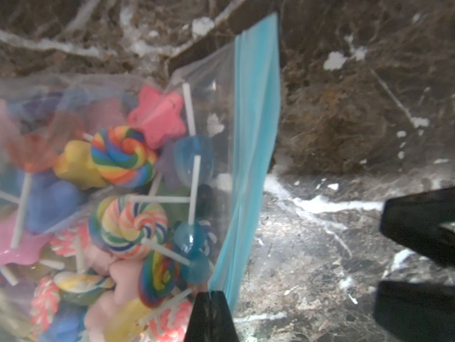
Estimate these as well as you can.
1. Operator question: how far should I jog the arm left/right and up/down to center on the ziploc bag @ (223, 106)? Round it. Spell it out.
right: one centimetre, then up: seven centimetres
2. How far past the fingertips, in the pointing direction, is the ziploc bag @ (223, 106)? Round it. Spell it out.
four centimetres
